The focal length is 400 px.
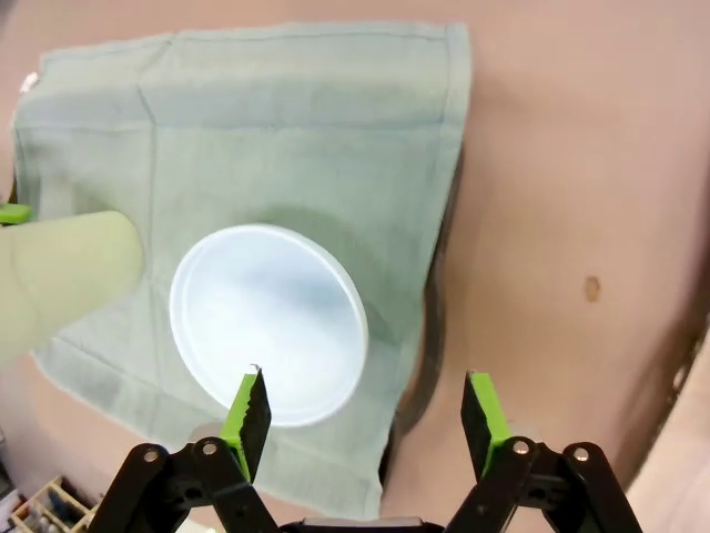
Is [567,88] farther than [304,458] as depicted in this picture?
No

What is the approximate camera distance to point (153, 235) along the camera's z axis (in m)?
0.270

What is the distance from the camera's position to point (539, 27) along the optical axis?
0.175m

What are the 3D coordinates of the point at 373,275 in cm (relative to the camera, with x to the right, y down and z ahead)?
(1.0, 0.0, 23.5)

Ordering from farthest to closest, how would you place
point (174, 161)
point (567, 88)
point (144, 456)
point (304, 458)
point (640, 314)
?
point (304, 458), point (174, 161), point (640, 314), point (567, 88), point (144, 456)

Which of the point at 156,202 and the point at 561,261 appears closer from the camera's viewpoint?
the point at 561,261

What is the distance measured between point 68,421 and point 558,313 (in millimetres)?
551

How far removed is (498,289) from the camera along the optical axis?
223 mm

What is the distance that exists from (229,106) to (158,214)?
0.100 meters

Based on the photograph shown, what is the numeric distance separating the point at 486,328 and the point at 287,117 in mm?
167

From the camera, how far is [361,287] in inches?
9.39

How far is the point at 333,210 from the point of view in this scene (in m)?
0.229

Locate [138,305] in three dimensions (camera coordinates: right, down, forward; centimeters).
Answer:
(-17.5, 2.4, 29.1)

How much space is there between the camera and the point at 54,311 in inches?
7.81

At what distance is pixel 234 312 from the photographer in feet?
0.696

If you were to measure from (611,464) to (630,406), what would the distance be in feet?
0.172

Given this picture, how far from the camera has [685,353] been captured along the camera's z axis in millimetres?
198

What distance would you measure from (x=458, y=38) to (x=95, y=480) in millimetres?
3069

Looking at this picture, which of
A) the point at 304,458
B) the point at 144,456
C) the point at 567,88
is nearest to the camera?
the point at 144,456

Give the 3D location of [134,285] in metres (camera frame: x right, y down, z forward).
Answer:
(-0.171, 0.008, 0.281)

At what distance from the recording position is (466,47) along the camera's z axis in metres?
0.187

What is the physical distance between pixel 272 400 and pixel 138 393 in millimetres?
179
